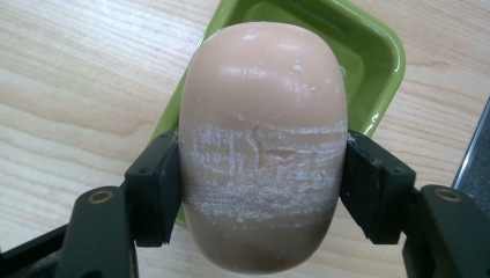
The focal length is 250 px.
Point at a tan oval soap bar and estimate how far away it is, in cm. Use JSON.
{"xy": [262, 132], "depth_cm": 7.0}
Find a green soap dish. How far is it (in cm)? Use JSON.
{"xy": [364, 43], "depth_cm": 12.4}
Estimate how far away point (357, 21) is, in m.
0.111
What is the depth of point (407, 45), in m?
0.153
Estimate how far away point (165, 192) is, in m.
0.070
